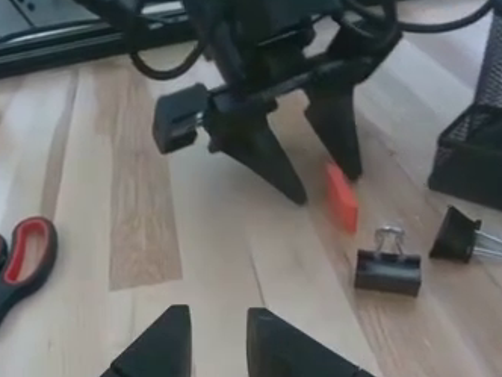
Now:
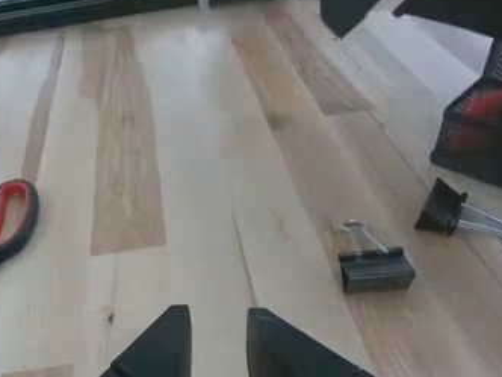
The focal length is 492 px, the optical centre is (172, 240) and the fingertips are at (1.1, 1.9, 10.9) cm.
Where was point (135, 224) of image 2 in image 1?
[151, 259]
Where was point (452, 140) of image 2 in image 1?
[447, 163]
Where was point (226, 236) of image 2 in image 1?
[241, 269]
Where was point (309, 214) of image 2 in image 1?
[324, 246]
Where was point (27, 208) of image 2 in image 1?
[47, 245]
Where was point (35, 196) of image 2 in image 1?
[54, 233]
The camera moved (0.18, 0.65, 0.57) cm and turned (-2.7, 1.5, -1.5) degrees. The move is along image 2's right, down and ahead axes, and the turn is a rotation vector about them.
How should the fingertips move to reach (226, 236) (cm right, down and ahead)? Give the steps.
Match in image 1: (241, 269)
Lens distortion: small
Corrected for the turn = (241, 269) rotated by (2.7, -1.5, 1.5) degrees = (227, 247)
Parallax in y = 247 − 236 = 11 px
Pixels from centre = 247 − 240 = 7 px
Depth = (focal length × move down − pixels from centre × move ahead) ÷ parallax = (492 × 0.65 − 7 × 0.57) ÷ 11 = (319.8 − 3.99) ÷ 11 = 315.81 ÷ 11 = 28.7 cm
Right of the camera = (x − centre x) × depth ÷ focal length = (226 − 172) × 28.7 ÷ 492 = 3.1 cm
Down from the camera = (y − centre y) × depth ÷ focal length = (236 − 240) × 28.7 ÷ 492 = -0.2 cm
From the fingertips = (right, down, depth) − fingertips = (3.1, -0.2, 28.7) − (1.1, 1.9, 10.9) = (2.0, -2.1, 17.8) cm
Is that point where the fingertips would close? no
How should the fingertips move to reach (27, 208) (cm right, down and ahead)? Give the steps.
Match in image 1: (47, 245)
Lens distortion: small
Corrected for the turn = (47, 245) rotated by (2.7, -1.5, 1.5) degrees = (33, 218)
Parallax in y = 218 − 208 = 10 px
Pixels from centre = 218 − 240 = -22 px
Depth = (focal length × move down − pixels from centre × move ahead) ÷ parallax = (492 × 0.65 − (-22) × 0.57) ÷ 10 = (319.8 − (-12.54)) ÷ 10 = 332.34 ÷ 10 = 33.2 cm
Right of the camera = (x − centre x) × depth ÷ focal length = (27 − 172) × 33.2 ÷ 492 = -9.8 cm
Down from the camera = (y − centre y) × depth ÷ focal length = (208 − 240) × 33.2 ÷ 492 = -2.2 cm
From the fingertips = (right, down, depth) − fingertips = (-9.8, -2.2, 33.2) − (1.1, 1.9, 10.9) = (-10.9, -4.1, 22.3) cm
Is that point where the fingertips would close? no
